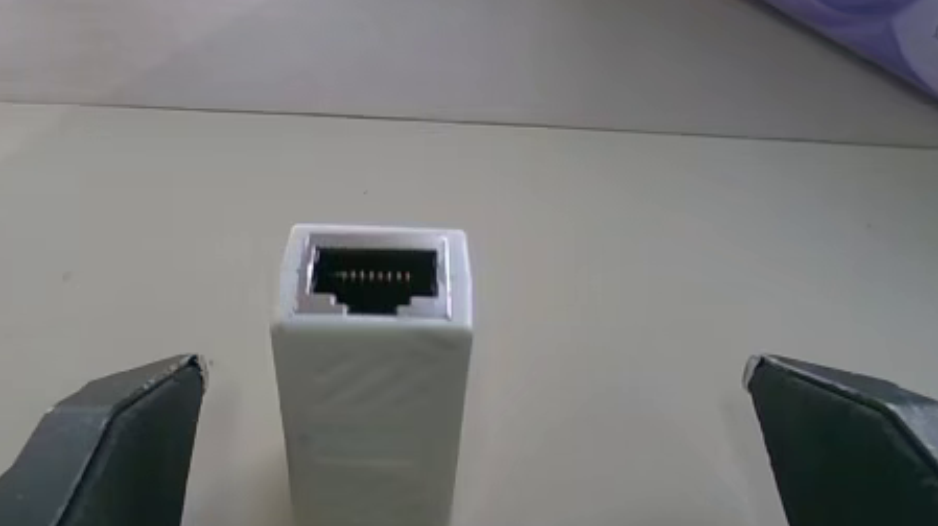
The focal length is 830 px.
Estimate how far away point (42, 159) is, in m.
0.172
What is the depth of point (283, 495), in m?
0.110
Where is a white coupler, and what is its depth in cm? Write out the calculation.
Location: (372, 370)
Opposite edges: (276, 373), (466, 384)
Size in pixels = sqrt((466 - 276)^2 + (384 - 373)^2) = 190 px
True size: about 2.1 cm
Depth = focal length * true size / size in pixels = 830 * 2.1 / 190 = 9.2 cm
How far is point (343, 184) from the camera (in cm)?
16.6
